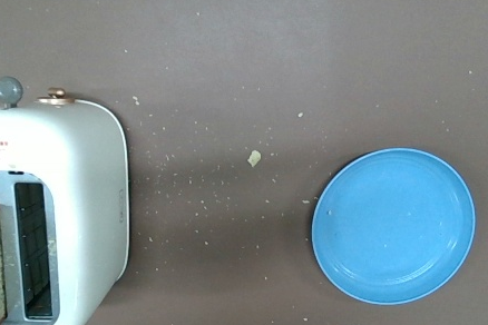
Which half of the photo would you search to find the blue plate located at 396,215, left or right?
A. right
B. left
A.
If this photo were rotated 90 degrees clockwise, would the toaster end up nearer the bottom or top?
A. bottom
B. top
B.
